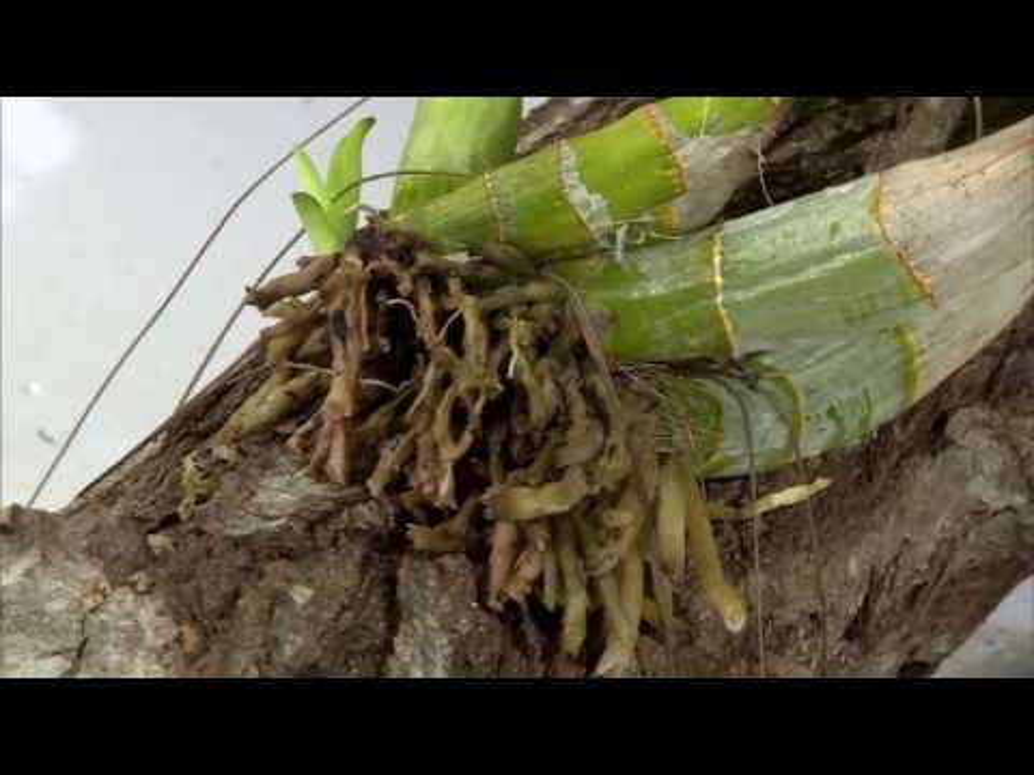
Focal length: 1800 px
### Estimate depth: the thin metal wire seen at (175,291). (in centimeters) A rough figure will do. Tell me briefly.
About 29 centimetres from the camera.

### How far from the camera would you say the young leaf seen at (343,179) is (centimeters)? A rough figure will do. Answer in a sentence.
I'd estimate 29 centimetres.

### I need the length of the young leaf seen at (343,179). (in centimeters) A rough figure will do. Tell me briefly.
Probably 2 centimetres.

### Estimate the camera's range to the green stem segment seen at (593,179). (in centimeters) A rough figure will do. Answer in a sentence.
It's about 28 centimetres away.

